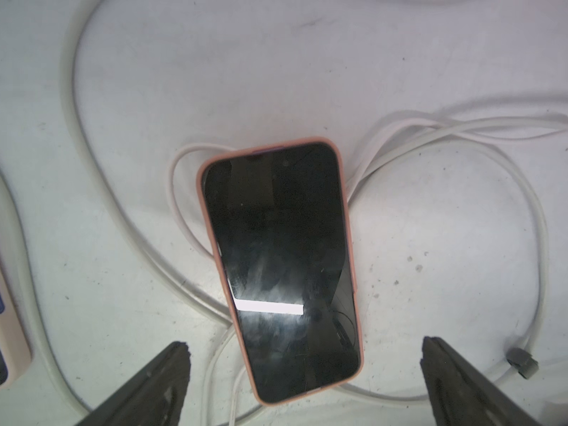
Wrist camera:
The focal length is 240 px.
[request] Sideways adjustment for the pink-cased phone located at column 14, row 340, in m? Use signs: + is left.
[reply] 0.160
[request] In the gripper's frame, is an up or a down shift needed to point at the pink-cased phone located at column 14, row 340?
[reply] down
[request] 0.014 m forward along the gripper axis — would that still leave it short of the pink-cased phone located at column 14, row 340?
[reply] Yes
